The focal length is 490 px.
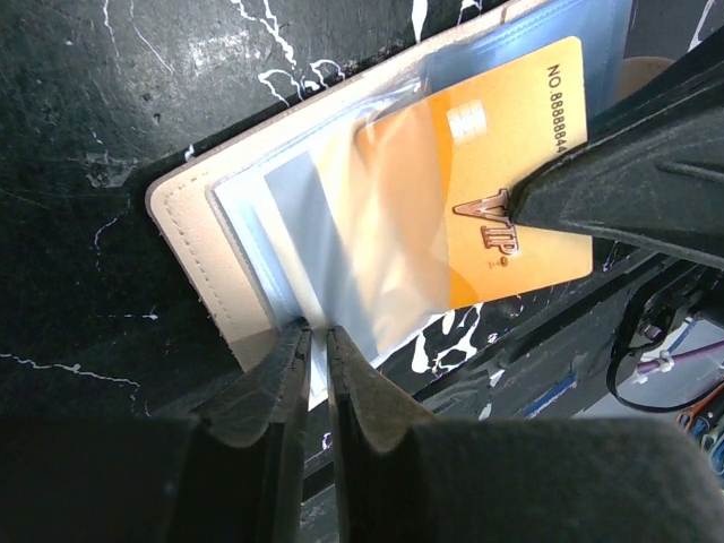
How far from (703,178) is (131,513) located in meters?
0.146

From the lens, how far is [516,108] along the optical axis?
0.419ft

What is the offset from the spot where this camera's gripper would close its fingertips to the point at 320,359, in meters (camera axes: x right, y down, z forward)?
(0.001, 0.009, 0.008)

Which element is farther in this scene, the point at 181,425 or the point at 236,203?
the point at 236,203

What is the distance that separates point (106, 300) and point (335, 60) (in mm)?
77

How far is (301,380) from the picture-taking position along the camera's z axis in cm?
11.3

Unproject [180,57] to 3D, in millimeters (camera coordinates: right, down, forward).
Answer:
(-35, -42, 93)

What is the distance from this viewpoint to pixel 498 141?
133 mm

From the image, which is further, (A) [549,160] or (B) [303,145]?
(A) [549,160]

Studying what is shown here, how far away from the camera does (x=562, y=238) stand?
0.153 m

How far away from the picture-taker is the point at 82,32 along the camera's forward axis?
0.081 m

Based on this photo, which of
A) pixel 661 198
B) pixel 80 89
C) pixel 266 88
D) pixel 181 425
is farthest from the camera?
pixel 661 198

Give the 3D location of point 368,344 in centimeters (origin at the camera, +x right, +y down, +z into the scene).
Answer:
(0.2, 2.5, 16.5)

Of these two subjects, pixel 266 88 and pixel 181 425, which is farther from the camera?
pixel 266 88

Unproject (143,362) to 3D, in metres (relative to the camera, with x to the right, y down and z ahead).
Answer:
(-0.057, 0.024, 0.123)

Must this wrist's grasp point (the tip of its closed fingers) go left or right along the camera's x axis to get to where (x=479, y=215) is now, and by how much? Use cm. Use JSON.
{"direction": "right", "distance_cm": 4.8}

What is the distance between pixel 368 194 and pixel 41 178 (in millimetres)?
77

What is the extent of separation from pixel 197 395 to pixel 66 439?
0.116 meters

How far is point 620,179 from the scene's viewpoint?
0.427ft

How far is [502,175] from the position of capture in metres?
0.139

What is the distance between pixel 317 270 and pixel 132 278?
48 millimetres

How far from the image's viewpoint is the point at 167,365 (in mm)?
128

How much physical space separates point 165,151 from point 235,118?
0.017 metres

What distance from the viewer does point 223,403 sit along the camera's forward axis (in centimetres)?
8.5

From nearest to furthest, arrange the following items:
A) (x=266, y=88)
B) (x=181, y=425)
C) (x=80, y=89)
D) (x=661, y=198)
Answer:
(x=181, y=425)
(x=80, y=89)
(x=266, y=88)
(x=661, y=198)

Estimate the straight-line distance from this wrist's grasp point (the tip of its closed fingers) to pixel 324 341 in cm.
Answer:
0.5

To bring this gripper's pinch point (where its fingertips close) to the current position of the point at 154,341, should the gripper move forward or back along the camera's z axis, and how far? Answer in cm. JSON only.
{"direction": "back", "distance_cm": 2.7}
